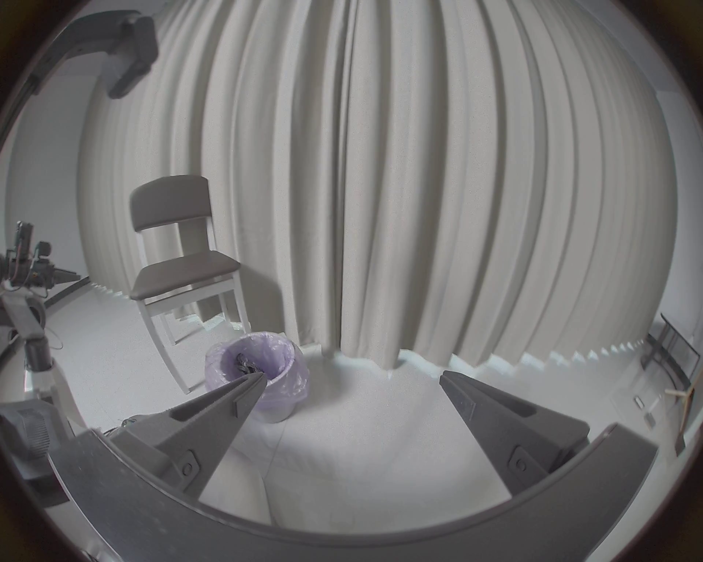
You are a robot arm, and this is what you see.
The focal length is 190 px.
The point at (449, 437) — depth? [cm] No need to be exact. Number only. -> 47
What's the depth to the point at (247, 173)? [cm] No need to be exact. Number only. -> 58
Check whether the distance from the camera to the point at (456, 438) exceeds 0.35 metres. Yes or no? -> Yes.
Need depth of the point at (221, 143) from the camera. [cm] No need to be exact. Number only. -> 58
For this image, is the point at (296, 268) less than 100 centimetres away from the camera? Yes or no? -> Yes.
